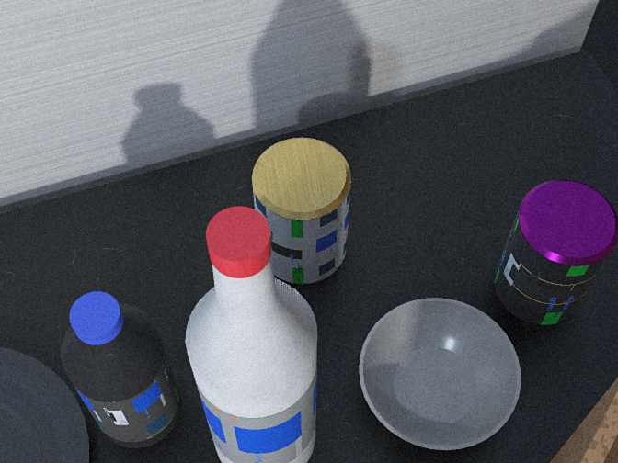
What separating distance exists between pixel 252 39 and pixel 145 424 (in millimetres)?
318

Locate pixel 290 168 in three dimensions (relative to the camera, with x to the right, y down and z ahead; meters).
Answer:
(-0.014, -0.047, 0.674)

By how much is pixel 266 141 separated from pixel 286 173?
15.6 centimetres

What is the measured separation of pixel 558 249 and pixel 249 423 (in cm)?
25.5

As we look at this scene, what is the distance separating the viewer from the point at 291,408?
0.543m

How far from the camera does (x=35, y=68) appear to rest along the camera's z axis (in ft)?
2.265

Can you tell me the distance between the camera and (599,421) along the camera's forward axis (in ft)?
1.561

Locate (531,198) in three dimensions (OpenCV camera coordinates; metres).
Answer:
(0.164, -0.024, 0.661)

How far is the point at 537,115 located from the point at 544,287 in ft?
0.747

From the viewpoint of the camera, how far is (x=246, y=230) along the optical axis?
0.425 m

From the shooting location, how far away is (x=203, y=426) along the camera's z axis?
2.255 feet

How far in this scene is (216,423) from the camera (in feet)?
1.881

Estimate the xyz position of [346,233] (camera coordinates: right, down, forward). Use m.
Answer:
(0.030, 0.002, 0.724)

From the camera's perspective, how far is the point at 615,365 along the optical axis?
2.333ft

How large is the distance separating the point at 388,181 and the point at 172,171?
0.192 metres

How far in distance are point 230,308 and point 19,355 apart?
0.304 m

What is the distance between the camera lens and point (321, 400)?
69.7 centimetres

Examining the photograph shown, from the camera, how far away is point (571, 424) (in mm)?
687
